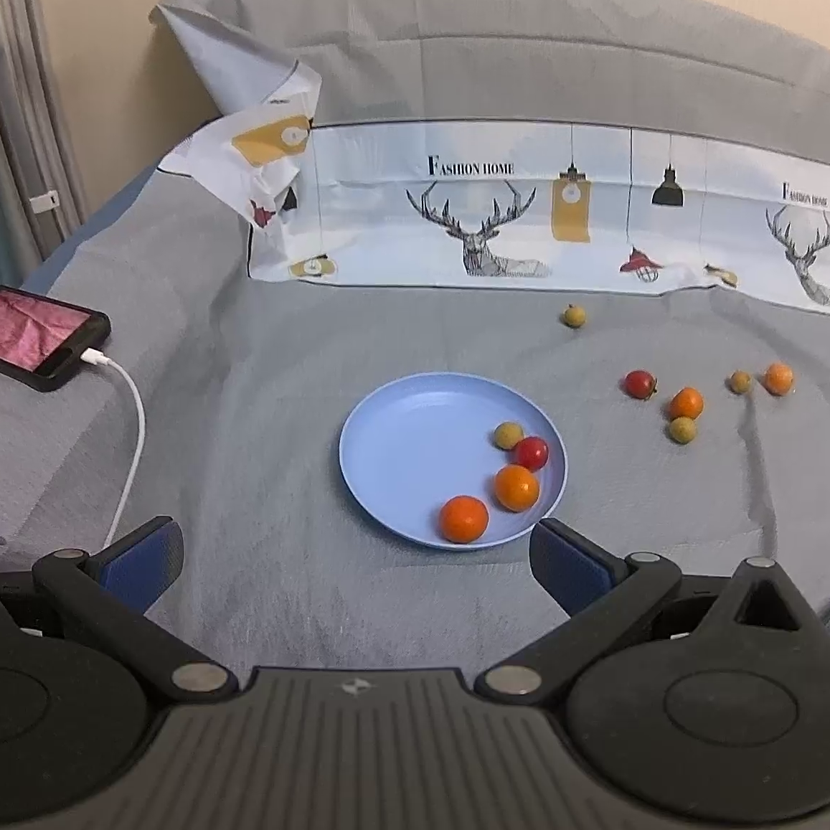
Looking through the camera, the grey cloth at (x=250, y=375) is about 21.8 inches away.
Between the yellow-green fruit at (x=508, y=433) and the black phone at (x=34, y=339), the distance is 15.6 inches.
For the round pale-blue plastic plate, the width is 7.6 inches.
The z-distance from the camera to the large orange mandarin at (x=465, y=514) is 15.3 inches.
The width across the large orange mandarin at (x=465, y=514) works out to 1.5 inches.
